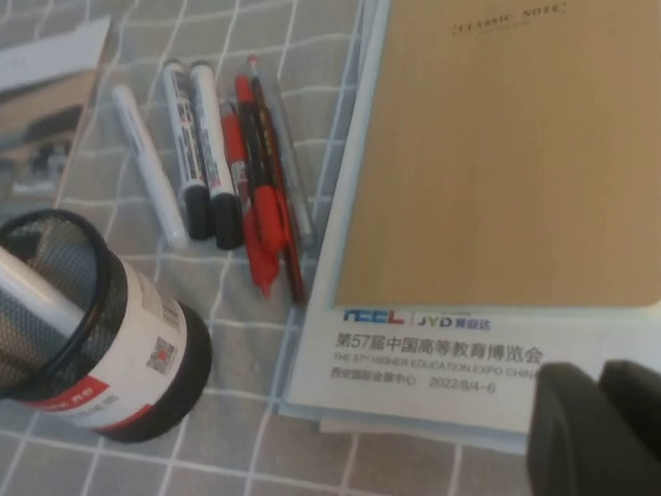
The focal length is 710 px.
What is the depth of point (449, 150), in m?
0.351
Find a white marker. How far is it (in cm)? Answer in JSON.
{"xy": [141, 143], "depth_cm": 45.7}
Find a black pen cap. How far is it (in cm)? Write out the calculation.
Location: (224, 208)
Edge pixels: (223, 194), (231, 248)
Span in the image = sqrt((231 - 223)^2 + (248 - 194)^2) = 55 px
Real span ≈ 3.3 cm
Depth = focal length * real span / span in the image = 710 * 3.3 / 55 = 42.6 cm
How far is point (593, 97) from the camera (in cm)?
33.1
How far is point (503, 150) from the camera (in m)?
0.339
